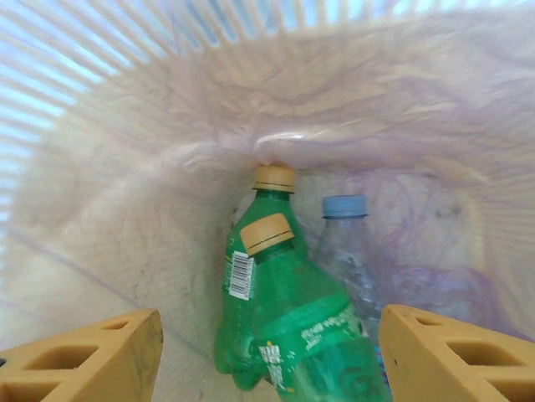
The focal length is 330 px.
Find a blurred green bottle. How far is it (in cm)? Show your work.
Position in the image: (305, 322)
Opposite edges: (256, 339), (350, 299)
Apparent span = √((350 - 256)² + (339 - 299)²) = 102 px
True span ≈ 5.7 cm
Depth = focal length × true span / apparent span = 330 × 5.7 / 102 = 18.4 cm
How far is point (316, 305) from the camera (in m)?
0.177
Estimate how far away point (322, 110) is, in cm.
15.0
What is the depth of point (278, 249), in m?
0.198
